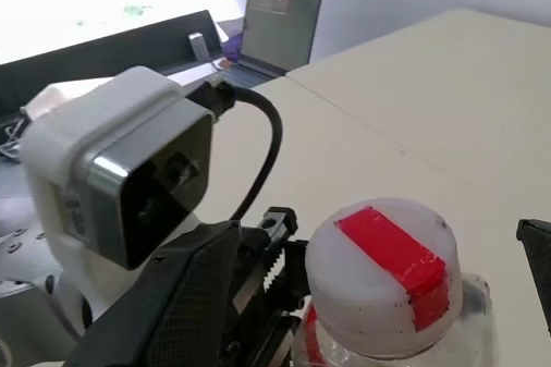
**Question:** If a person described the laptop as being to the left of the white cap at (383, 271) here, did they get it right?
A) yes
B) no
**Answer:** A)

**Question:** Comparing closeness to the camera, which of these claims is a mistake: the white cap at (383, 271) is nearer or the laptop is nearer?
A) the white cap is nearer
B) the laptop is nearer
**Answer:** B)

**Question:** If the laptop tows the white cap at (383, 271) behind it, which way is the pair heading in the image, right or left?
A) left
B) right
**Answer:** A)

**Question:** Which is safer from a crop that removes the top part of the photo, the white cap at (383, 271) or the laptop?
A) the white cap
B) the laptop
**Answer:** A)

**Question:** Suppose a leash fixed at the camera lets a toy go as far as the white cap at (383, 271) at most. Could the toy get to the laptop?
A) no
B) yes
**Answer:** A)

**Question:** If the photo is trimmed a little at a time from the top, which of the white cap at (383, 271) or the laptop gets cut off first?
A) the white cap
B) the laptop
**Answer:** B)

